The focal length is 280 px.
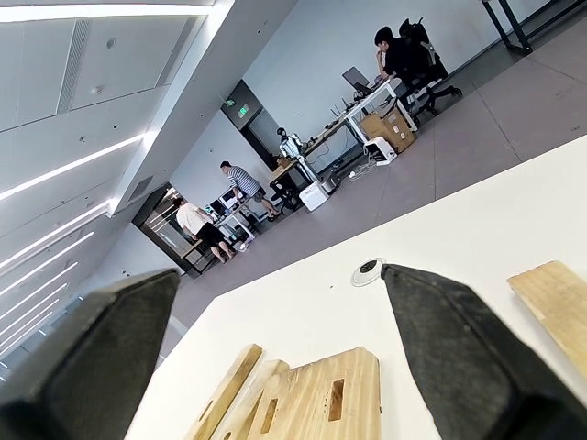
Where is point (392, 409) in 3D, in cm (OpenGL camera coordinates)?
(8.2, -13.0, -22.1)

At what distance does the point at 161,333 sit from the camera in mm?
84

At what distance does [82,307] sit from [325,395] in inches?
9.04

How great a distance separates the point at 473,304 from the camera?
6.3 centimetres

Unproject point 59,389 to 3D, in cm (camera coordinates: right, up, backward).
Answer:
(-4.3, -2.7, -5.1)

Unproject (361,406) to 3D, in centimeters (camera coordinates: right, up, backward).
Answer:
(5.7, -12.7, -21.8)

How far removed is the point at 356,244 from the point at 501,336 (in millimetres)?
449

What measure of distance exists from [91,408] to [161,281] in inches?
1.41

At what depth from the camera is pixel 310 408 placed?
0.806ft

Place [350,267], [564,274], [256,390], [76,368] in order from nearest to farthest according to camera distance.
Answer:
1. [76,368]
2. [564,274]
3. [256,390]
4. [350,267]

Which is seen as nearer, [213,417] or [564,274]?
[564,274]

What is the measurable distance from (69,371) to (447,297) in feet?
0.268

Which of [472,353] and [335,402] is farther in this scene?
[335,402]

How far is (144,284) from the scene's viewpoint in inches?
3.06

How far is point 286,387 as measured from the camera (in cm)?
28.9

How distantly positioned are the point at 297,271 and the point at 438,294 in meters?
0.535

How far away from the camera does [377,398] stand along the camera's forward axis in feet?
0.744

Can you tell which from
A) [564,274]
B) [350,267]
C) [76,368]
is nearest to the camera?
[76,368]

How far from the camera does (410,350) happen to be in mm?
82

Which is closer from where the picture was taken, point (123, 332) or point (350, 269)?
point (123, 332)

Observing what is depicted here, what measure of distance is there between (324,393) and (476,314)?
0.221 meters

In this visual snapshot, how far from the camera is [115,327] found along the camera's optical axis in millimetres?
65

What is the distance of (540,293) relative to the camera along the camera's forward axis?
19.8 centimetres
